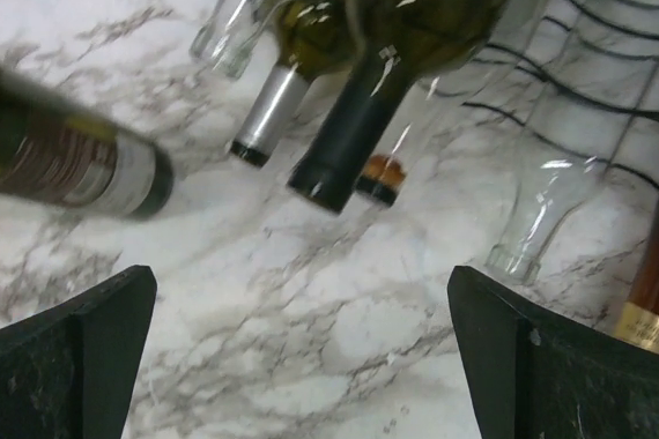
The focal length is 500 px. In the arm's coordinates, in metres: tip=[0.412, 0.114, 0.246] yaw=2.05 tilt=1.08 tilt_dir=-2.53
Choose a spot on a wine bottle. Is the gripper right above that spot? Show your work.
Wine bottle: pixel (312, 25)
Going straight down, the gripper lands at: (394, 298)
Gap right in the picture ≈ -0.038 m
Gap up in the picture ≈ 0.180 m
Picture right, in the arm's axes = (cos(yaw), sin(yaw)) = (cos(2.05), sin(2.05)) = (-0.461, 0.887)
Picture up, in the arm's axes = (-sin(yaw), cos(yaw)) = (-0.887, -0.461)
Move = gap right × picture right + gap up × picture up = -0.038 × (-0.461, 0.887) + 0.180 × (-0.887, -0.461) = (-0.142, -0.117) m
Goal = tip + move = (0.412, 0.114) + (-0.142, -0.117) = (0.270, -0.003) m
Length of the move = √((-0.142)² + (-0.117)²) = 0.184 m
Lined up (within 0.02 m)? 0.184 ≥ 0.02, so no
